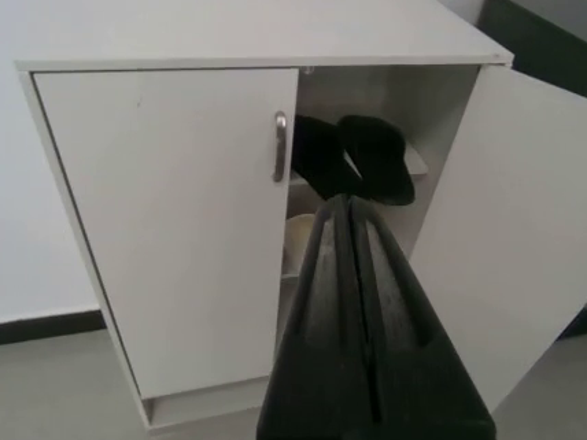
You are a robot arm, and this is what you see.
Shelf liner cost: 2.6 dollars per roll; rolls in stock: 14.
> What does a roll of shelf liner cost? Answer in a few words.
2.6 dollars per roll
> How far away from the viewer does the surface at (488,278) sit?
Depth: 66.9 cm.
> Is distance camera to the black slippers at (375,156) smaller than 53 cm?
No
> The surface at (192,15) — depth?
Estimated at 50.3 cm.
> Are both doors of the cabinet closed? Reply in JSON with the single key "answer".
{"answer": "no"}
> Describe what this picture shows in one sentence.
A black gripper points toward a white two-door cabinet whose open right side reveals black items on one shelf and a cream-coloured item below.
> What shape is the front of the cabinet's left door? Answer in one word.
Rectangular
